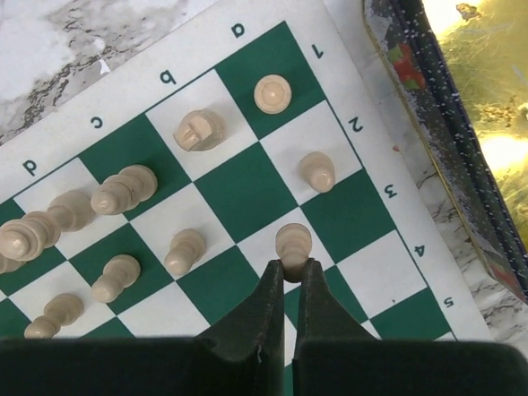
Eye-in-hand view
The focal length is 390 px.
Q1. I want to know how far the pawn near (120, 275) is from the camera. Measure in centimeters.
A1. 17.9 cm

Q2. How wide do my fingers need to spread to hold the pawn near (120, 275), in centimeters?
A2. 1.4 cm

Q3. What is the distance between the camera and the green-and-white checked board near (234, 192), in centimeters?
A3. 18.7 cm

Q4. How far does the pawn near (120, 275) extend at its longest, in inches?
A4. 1.0 in

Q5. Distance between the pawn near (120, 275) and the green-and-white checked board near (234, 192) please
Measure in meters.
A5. 0.065 m

